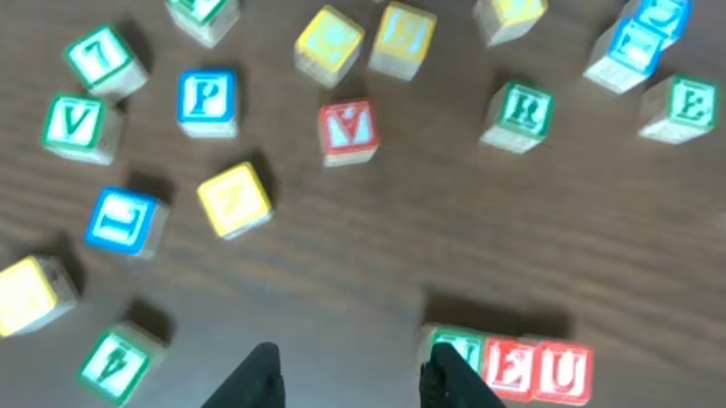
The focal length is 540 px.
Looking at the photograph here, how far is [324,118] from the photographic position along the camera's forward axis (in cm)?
30.4

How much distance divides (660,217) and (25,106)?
0.402 metres

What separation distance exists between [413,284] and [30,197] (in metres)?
0.232

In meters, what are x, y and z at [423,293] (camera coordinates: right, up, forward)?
(0.036, -0.053, 0.325)

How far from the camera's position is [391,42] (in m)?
0.313

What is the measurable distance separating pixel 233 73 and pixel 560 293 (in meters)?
0.235

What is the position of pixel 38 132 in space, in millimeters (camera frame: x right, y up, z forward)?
(-195, 43, 315)

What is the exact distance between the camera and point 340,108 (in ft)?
1.001

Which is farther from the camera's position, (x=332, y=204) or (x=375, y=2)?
(x=375, y=2)

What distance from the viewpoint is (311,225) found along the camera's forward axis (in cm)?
32.4

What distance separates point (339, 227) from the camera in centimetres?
32.5

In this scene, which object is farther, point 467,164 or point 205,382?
point 467,164

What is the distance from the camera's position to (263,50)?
0.336 m

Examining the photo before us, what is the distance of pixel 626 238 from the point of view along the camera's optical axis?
0.342 metres

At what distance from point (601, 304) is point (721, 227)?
0.098 metres

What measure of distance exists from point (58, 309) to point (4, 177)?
0.090 meters

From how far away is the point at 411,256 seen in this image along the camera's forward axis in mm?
327

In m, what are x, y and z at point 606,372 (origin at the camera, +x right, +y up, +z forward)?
(0.146, -0.101, 0.329)

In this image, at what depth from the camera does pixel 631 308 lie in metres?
0.336

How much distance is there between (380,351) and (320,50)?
179 millimetres

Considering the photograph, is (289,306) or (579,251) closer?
(289,306)
